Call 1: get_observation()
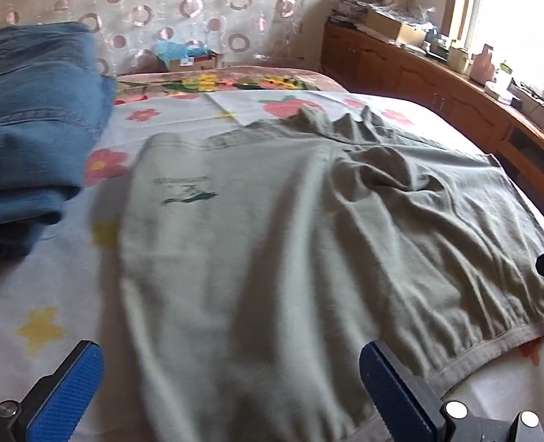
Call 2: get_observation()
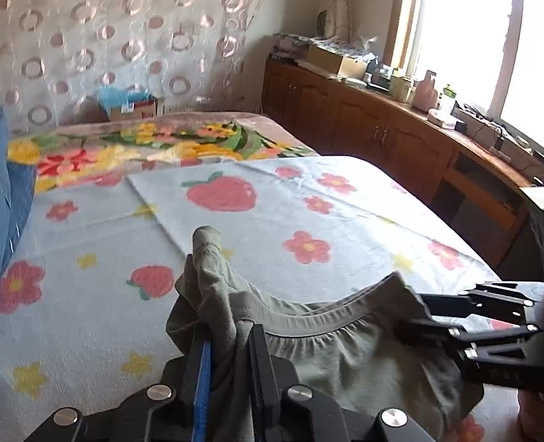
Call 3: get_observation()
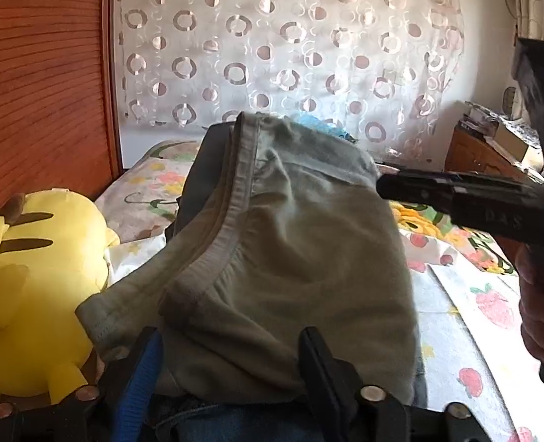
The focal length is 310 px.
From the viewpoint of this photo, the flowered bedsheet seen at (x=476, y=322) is twenty-seven centimetres away.
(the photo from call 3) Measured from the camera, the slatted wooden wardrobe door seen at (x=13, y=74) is forty-two centimetres away.
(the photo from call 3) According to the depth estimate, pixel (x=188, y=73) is one hundred sixty-six centimetres from the camera.
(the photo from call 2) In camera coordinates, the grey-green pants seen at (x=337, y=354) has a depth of fifteen centimetres.
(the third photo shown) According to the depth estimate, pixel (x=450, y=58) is one hundred fifty-nine centimetres from the camera.
